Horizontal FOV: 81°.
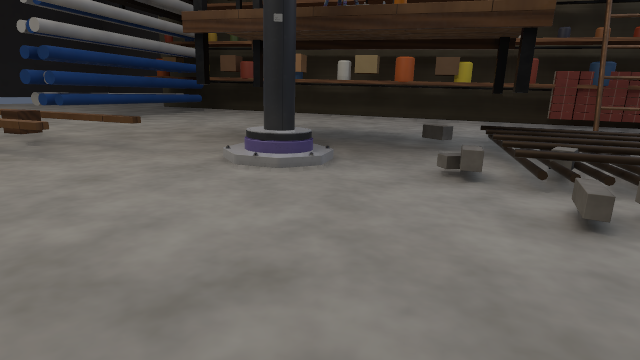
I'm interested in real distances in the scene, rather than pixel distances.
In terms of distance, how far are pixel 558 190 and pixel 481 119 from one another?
404.4 centimetres

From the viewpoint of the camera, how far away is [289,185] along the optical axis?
131.6cm

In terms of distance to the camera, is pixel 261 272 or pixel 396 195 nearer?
pixel 261 272

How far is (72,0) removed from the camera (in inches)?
136.94

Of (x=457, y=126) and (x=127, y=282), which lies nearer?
(x=127, y=282)

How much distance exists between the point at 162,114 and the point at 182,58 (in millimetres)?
1603

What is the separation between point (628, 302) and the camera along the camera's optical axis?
0.62 metres

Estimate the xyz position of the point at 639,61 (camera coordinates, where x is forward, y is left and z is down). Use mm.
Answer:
(4455, -3783, -1403)

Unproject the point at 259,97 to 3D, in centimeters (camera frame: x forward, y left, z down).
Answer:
(596.1, 95.8, -130.7)

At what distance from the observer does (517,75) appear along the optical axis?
1862mm

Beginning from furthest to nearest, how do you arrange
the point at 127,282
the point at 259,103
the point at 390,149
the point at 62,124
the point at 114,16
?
the point at 259,103 > the point at 114,16 > the point at 62,124 > the point at 390,149 > the point at 127,282

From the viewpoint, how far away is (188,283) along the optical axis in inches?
24.97

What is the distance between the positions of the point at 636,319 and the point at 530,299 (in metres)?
0.14

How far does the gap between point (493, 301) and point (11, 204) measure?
1.20m

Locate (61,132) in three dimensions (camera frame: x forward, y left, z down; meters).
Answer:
(2.581, 1.773, -0.326)

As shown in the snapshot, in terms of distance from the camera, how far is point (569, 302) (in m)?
0.61

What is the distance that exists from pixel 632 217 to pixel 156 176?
5.022 feet

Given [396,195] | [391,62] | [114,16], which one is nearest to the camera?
[396,195]

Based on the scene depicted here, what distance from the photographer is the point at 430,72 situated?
5.15m

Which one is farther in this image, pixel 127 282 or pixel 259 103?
pixel 259 103

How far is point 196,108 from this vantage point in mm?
6236

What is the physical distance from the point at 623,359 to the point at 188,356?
0.55m

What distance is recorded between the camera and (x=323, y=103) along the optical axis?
567.9 centimetres
